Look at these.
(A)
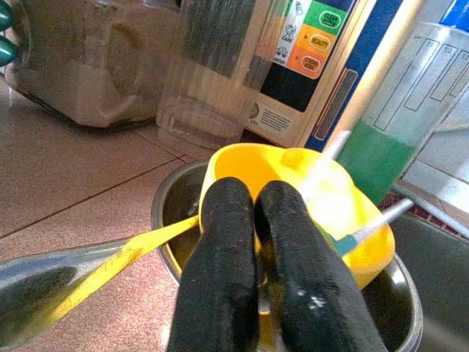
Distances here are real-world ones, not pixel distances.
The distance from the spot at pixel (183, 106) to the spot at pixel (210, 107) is 24 millimeters.
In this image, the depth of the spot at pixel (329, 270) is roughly 61 millimeters.
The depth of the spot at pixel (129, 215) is 189 millimeters.
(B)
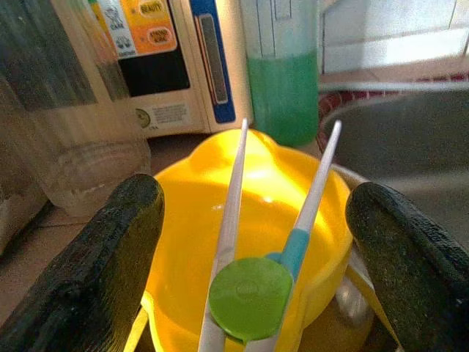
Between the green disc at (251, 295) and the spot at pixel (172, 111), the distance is 217 millimeters.
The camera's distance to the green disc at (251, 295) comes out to 78 millimeters.
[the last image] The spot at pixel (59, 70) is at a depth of 194 millimeters.
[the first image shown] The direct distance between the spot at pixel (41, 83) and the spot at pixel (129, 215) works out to 140 millimeters.
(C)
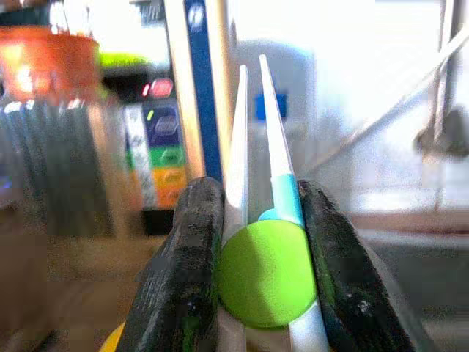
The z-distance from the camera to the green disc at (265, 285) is 69 millimeters.
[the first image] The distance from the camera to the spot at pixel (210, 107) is 274 millimeters.
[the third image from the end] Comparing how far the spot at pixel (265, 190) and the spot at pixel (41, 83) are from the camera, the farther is the spot at pixel (41, 83).
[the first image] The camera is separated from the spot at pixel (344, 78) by 268 millimeters.
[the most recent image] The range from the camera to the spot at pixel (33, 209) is 230 millimeters.
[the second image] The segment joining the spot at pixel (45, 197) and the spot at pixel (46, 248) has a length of 42 millimeters.
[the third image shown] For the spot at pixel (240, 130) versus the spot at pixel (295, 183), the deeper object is the spot at pixel (240, 130).
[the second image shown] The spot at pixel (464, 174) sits 407 millimeters from the camera.
